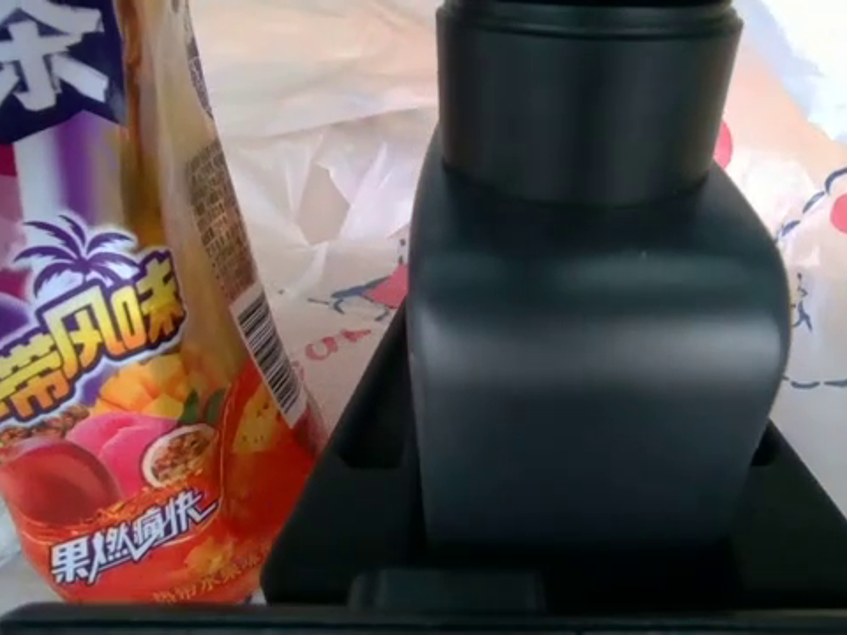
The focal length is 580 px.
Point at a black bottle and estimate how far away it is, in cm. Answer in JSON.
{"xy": [597, 302], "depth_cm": 5.5}
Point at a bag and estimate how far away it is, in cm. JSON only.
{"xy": [115, 376], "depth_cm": 9.5}
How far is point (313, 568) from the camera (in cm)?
6.8
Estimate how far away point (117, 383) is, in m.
0.096
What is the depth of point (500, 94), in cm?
6.0
